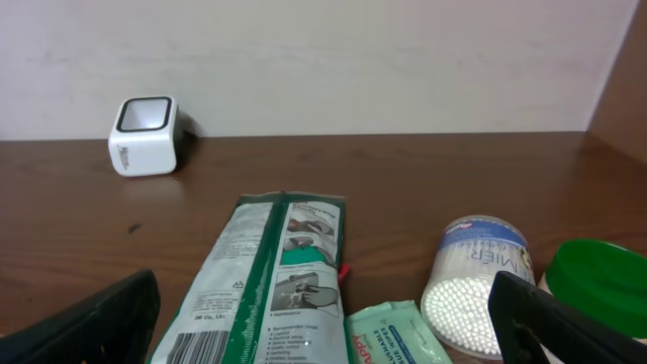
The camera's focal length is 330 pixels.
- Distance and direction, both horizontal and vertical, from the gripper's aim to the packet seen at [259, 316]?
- Move 0.043 m left and 0.111 m down to align with the packet seen at [259, 316].
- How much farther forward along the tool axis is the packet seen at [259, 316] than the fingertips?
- Estimated 0.097 m.
